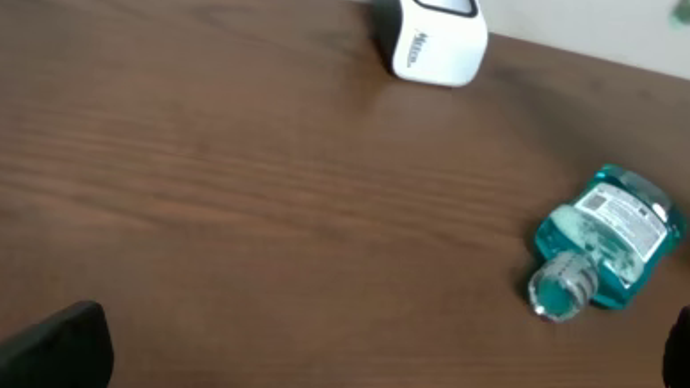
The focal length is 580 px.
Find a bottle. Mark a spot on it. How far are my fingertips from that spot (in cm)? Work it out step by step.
Where the fingertips would meet: pixel (379, 337), depth ≈ 9.5 cm
Bottle: pixel (607, 235), depth ≈ 36.4 cm
Forward = object depth - fingertip depth = 36.4 - 9.5 = 26.9 cm
Right of the fingertips ≈ 14.1 cm
Down from the fingertips ≈ 3.1 cm
Distance = √(forward² + right² + down²) = √(26.9² + 14.1² + 3.1²) = 30.5 cm
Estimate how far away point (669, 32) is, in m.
0.742
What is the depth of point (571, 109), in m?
0.596
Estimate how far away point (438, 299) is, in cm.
32.7
